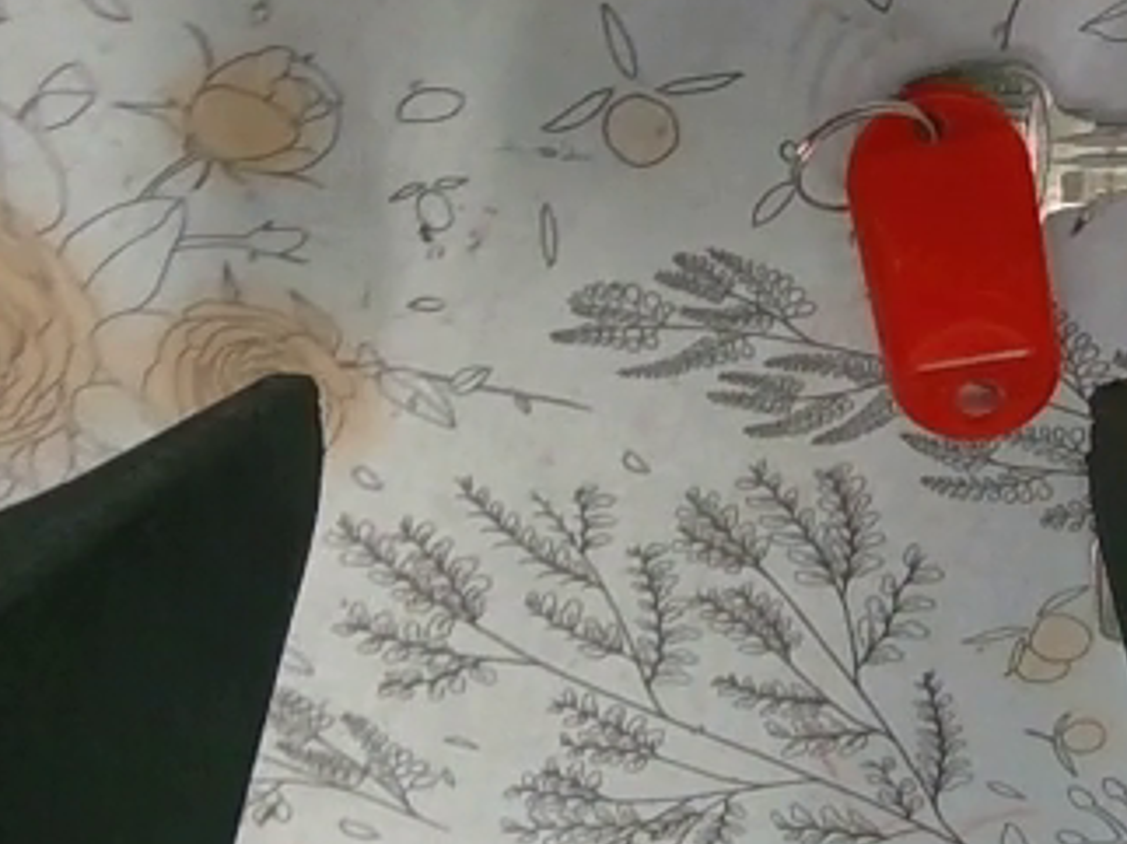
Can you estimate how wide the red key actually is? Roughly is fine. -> The real-world width of the red key is close to 2 centimeters.
